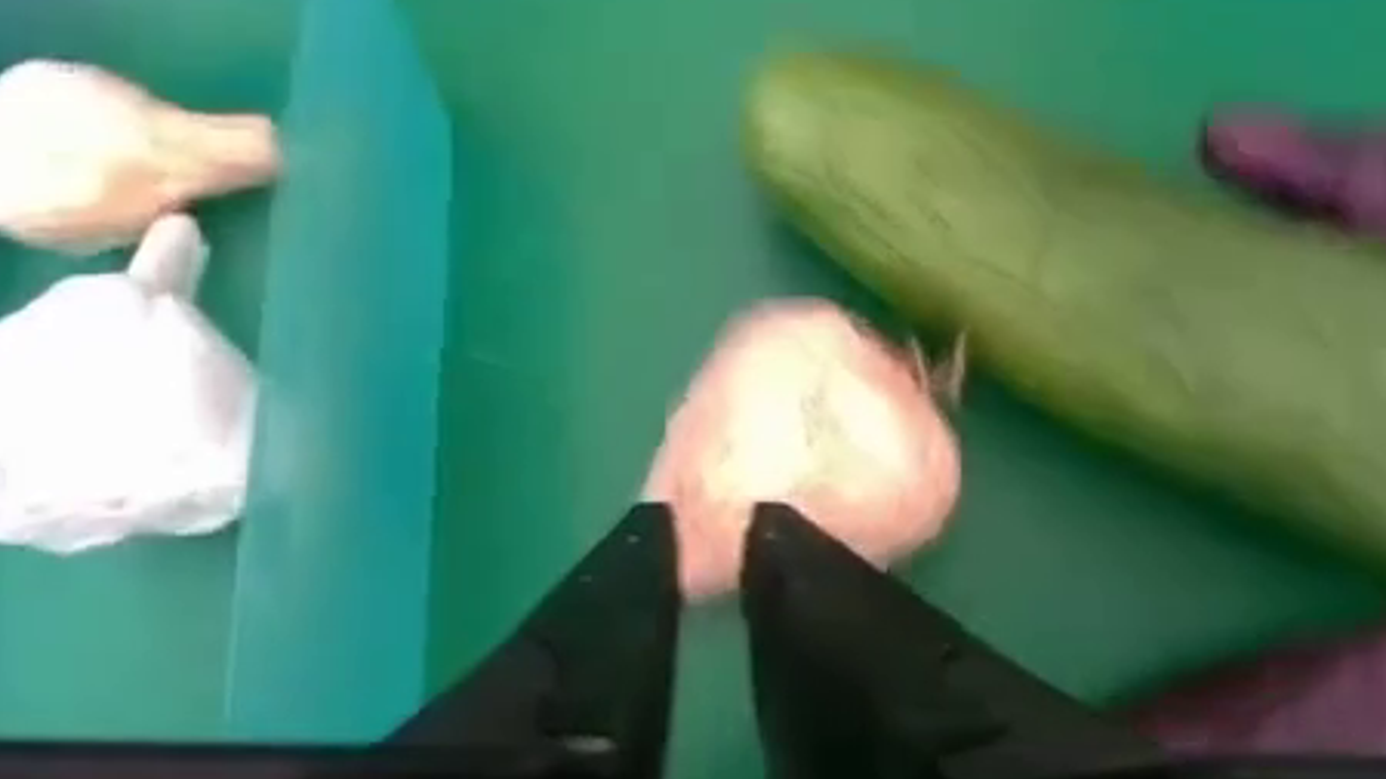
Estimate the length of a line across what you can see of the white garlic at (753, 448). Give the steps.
Actual span ≈ 4.6 cm
Edges: (652, 469), (942, 412)
Span in pixels = sqrt((942 - 652)^2 + (469 - 412)^2) = 296 px
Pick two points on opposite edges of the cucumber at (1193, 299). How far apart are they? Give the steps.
Actual span ≈ 3.8 cm
Edges: (1138, 454), (1230, 199)
Span in pixels = sqrt((1230 - 1138)^2 + (454 - 199)^2) = 271 px
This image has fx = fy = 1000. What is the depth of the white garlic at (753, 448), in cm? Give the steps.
Depth = focal length * actual span / span in pixels = 1000 * 4.6 / 296 = 15.5 cm
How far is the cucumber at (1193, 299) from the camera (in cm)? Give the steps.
Depth = focal length * actual span / span in pixels = 1000 * 3.8 / 271 = 14.0 cm
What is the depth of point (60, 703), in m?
0.197
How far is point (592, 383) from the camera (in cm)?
19.1
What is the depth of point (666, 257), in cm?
19.5
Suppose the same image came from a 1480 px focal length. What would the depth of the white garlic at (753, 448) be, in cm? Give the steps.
Depth = focal length * actual span / span in pixels = 1480 * 4.6 / 296 = 23.0 cm
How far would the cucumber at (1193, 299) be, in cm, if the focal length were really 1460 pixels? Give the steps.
Depth = focal length * actual span / span in pixels = 1460 * 3.8 / 271 = 20.5 cm
